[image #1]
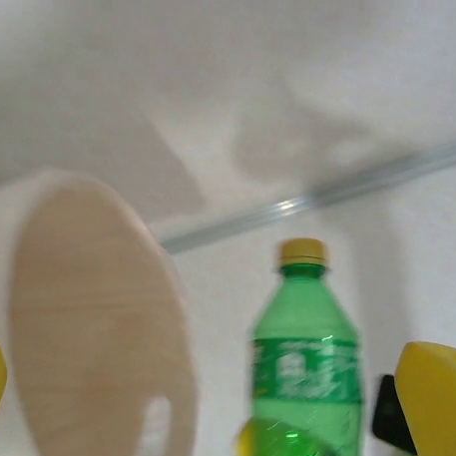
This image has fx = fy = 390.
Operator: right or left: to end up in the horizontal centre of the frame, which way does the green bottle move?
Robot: Left
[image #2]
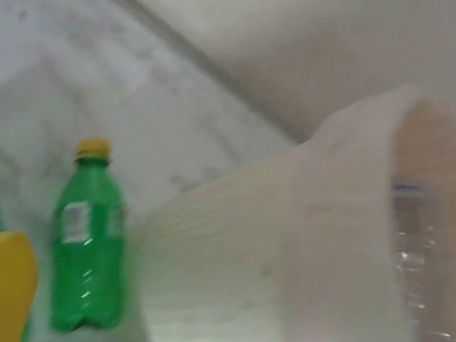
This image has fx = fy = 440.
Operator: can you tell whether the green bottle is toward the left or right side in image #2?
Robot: Left
